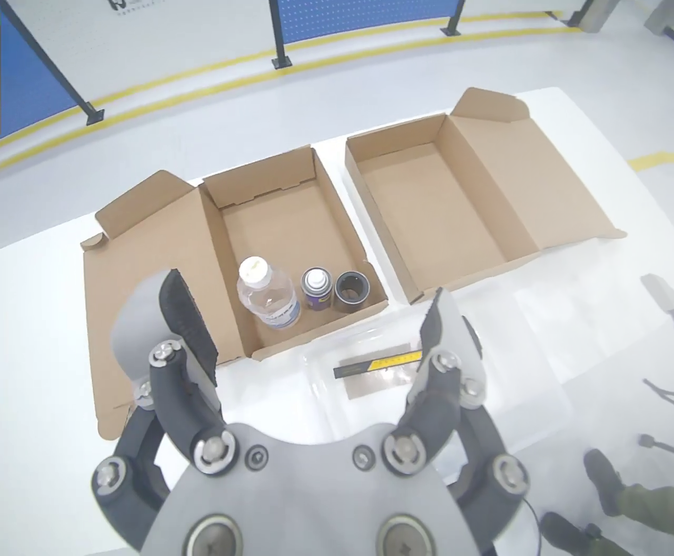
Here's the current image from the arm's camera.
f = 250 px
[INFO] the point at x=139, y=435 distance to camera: 76 millimetres
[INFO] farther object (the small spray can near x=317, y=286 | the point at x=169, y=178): The point at x=169, y=178
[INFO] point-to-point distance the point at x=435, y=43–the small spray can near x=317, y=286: 2653 millimetres
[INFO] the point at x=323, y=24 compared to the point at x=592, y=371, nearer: The point at x=592, y=371
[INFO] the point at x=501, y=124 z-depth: 523 millimetres
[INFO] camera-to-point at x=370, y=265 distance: 386 millimetres
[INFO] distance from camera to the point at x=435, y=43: 1898 millimetres
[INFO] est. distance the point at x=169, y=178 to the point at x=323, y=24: 2173 millimetres
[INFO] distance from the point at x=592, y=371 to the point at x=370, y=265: 1392 millimetres
